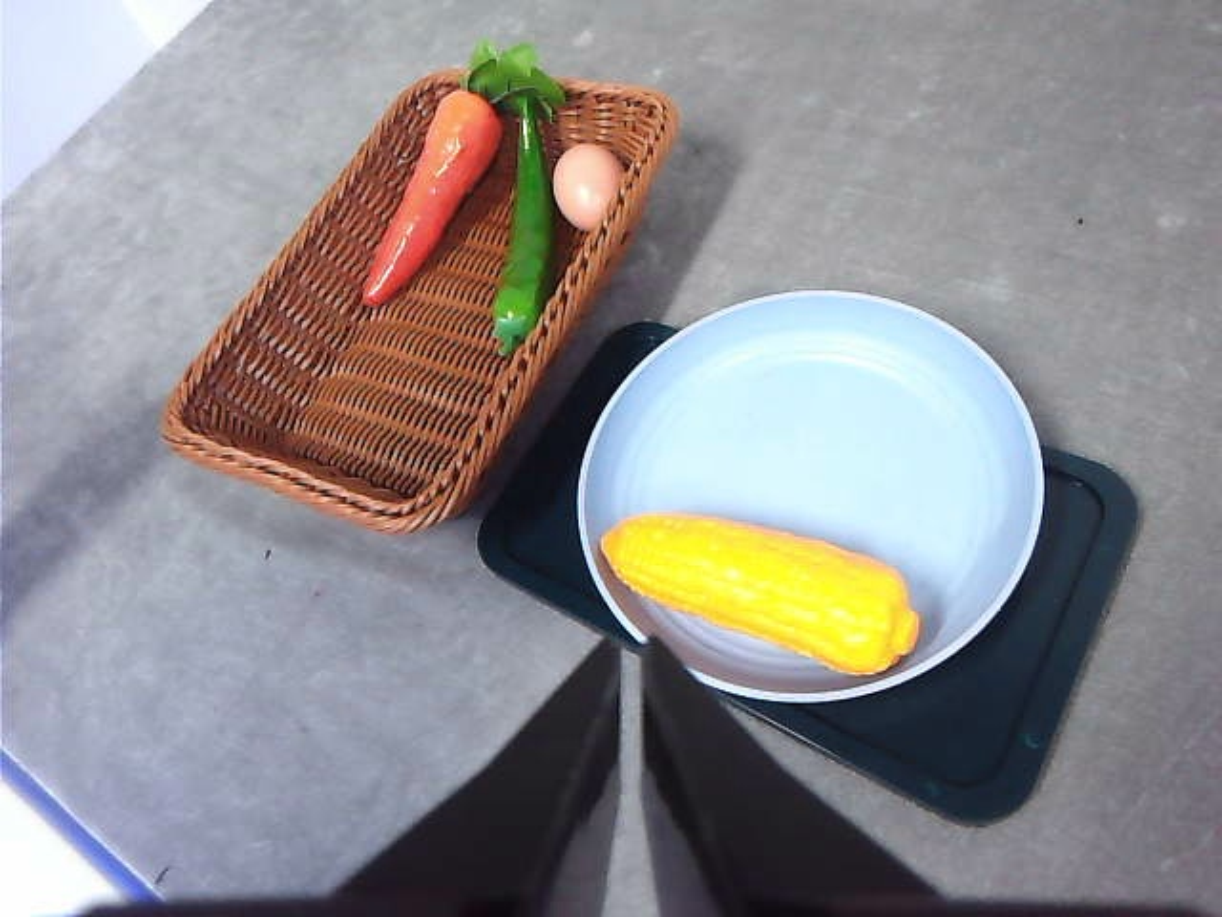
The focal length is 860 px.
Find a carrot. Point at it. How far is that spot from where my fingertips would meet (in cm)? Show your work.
Where the fingertips would meet: at (633, 662), depth ≈ 12.3 cm
Carrot: at (464, 132), depth ≈ 50.6 cm
Forward = object depth − fingertip depth = 50.6 − 12.3 = 38.3 cm
Right of the fingertips ≈ -9.5 cm
Down from the fingertips ≈ -21.9 cm
Distance = √(forward² + right² + down²) = √(38.3² + (-9.5)² + (-21.9)²) = 45.1 cm
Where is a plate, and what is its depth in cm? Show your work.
Location: (829, 415)
Edge pixels: (626, 377), (998, 611)
Apparent span = √((998 − 626)² + (611 − 377)²) = 439 px
True span ≈ 19.7 cm
Depth = focal length × true span / apparent span = 860 × 19.7 / 439 = 38.6 cm
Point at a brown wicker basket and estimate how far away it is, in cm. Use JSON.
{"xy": [375, 415], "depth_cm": 48.2}
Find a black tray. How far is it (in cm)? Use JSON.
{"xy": [957, 736], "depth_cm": 33.3}
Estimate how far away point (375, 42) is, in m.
0.706
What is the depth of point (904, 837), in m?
0.324
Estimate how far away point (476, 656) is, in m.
0.406
